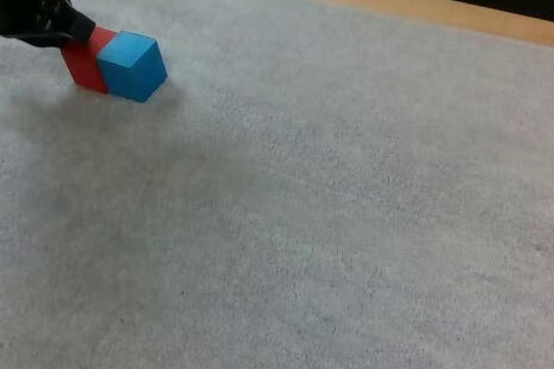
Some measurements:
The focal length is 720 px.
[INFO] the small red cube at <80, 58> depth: 0.624 m
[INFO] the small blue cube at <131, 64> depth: 0.601 m
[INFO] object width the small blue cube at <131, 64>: 0.059 m
